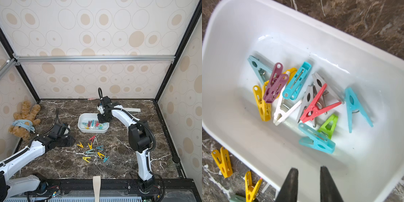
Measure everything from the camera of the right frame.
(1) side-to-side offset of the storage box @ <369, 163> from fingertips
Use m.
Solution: right 0.074 m
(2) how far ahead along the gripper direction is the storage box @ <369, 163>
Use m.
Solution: about 0.041 m
